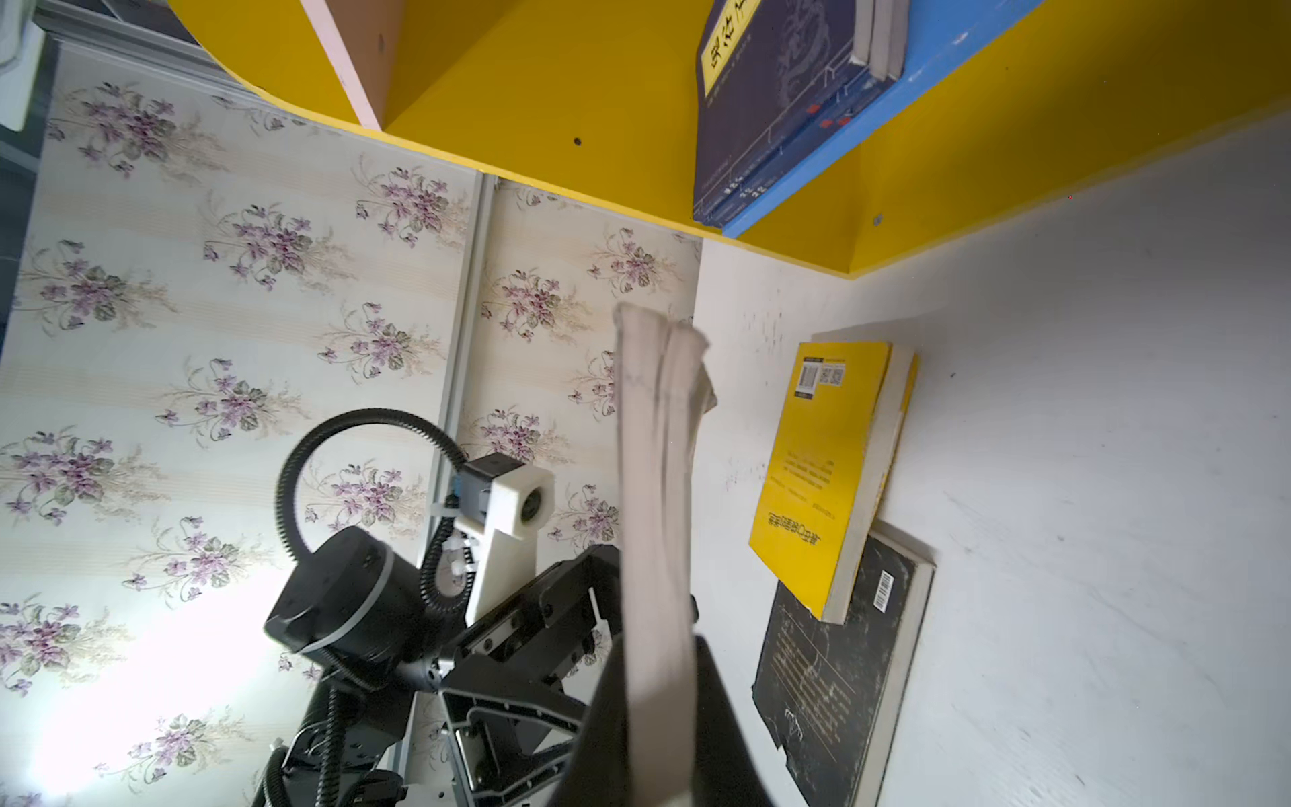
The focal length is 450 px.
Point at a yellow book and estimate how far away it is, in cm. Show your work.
Pixel: (854, 379)
Opposite edges: (795, 595), (862, 342)
Span in pixels = √((862 − 795)² + (595 − 342)²) = 262 px
Physical span ≈ 20.9 cm
Distance from the camera = focal length × physical span ÷ span in pixels = 450 × 20.9 ÷ 262 = 35.9 cm
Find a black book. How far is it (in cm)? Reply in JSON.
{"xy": [831, 670], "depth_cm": 36.1}
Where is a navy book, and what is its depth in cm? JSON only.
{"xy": [773, 65], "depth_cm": 25.8}
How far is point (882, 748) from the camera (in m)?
0.320
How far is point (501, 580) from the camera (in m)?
0.267
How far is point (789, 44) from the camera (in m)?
0.242
